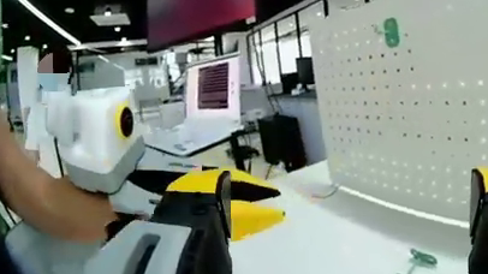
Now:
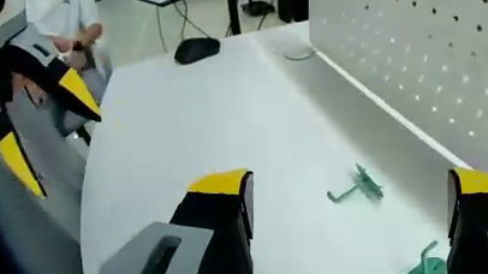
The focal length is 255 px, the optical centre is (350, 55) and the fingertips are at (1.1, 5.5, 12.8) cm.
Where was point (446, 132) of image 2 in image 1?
[462, 211]
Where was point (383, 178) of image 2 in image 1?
[432, 251]
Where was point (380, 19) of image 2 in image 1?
[393, 152]
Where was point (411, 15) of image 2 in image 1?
[416, 143]
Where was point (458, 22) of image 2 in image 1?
[451, 140]
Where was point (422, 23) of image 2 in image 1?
[425, 147]
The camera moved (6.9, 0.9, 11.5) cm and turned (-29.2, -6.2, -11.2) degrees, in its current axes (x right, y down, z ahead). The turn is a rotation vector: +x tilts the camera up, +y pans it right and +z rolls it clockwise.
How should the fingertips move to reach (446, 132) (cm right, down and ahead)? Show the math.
In image 1: (462, 211)
Lens distortion: too large to triangulate
Estimated depth: about 25.6 cm
Right of the camera: about 10.6 cm
Down from the camera: about 8.5 cm
From the fingertips = (right, down, depth) - fingertips = (10.6, 8.5, 25.6) - (1.1, 5.5, 12.8) = (9.5, 3.0, 12.8) cm
If I closed now, would that point be between the fingertips? no
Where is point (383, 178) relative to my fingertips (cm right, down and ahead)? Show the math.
In image 1: (432, 251)
Lens distortion: too large to triangulate
Estimated depth: about 23.6 cm
Right of the camera: about 3.4 cm
Down from the camera: about 12.6 cm
From the fingertips = (right, down, depth) - fingertips = (3.4, 12.6, 23.6) - (1.1, 5.5, 12.8) = (2.3, 7.1, 10.8) cm
If I closed now, would that point be between the fingertips? no
